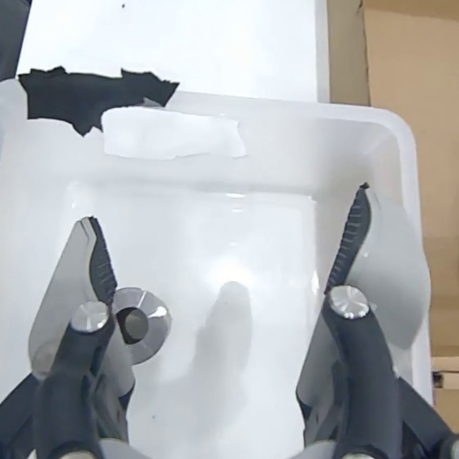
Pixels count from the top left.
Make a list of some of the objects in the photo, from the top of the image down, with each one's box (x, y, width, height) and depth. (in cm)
black tape: [18, 67, 160, 69]; 17.2 cm
round metal part: [112, 287, 60, 77]; 19.4 cm

